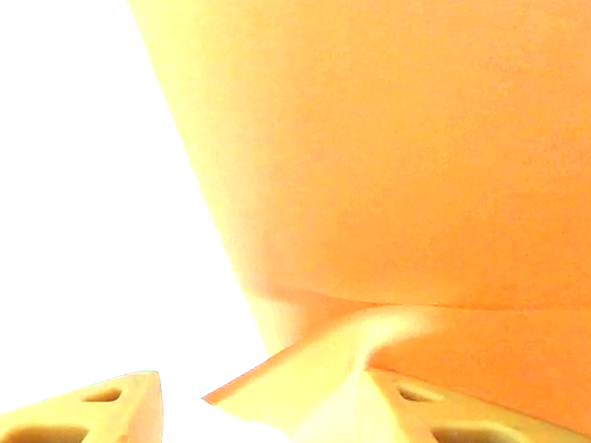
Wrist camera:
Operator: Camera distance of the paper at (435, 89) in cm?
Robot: 6.3 centimetres
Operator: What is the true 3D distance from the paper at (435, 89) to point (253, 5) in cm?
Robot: 3.0 centimetres
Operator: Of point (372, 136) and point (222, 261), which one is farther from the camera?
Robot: point (222, 261)
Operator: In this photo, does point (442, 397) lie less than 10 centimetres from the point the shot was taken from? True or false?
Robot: true
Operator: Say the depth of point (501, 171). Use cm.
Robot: 6.2 centimetres
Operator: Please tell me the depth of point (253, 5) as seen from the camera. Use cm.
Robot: 7.5 centimetres
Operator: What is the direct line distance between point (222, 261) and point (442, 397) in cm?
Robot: 5.0 centimetres
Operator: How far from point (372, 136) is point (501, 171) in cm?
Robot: 1.7 centimetres
